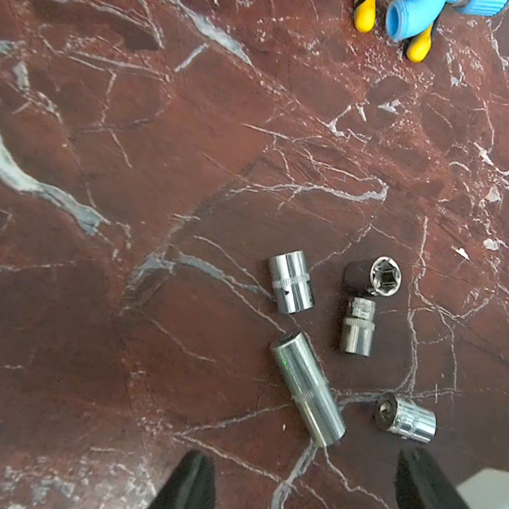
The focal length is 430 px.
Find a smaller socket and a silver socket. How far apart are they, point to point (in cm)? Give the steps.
Smaller socket: at (359, 322), depth ~ 20.9 cm
Silver socket: at (290, 348), depth ~ 18.9 cm
Difference in the image plane ~ 3.3 cm
Depth difference = 20.9 - 18.9 = 2.0 cm
Straight-line distance = sqrt(difference in the image plane**2 + depth difference**2) = sqrt(3.3**2 + 2.0**2) = 3.9 cm
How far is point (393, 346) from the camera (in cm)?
23.2
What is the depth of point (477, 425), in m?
0.250
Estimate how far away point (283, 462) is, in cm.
19.5
